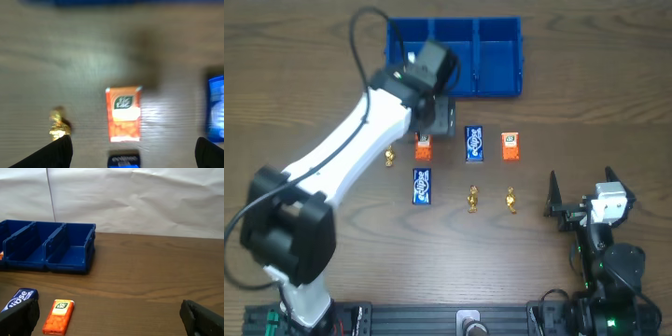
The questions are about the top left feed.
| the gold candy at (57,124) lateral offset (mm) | left by 87 |
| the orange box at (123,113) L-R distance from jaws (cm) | left by 1.2 |
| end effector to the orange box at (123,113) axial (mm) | 63 |
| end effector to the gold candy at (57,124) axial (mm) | 67 |
